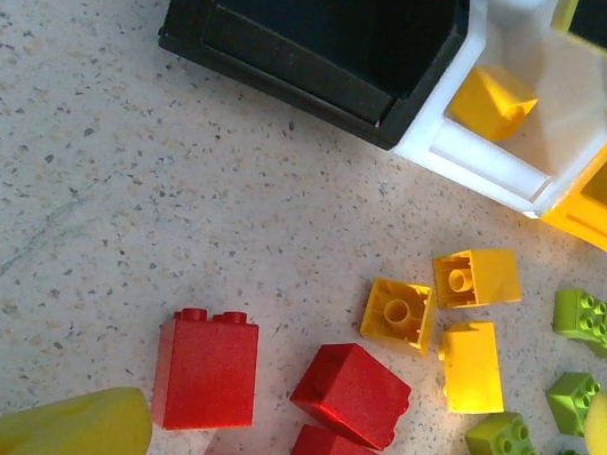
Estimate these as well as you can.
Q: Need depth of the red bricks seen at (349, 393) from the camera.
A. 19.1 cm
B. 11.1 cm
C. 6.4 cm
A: A
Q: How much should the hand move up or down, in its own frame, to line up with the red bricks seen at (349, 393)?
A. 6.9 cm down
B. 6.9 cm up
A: A
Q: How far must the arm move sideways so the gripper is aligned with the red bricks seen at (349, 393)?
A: 0.7 cm to the left
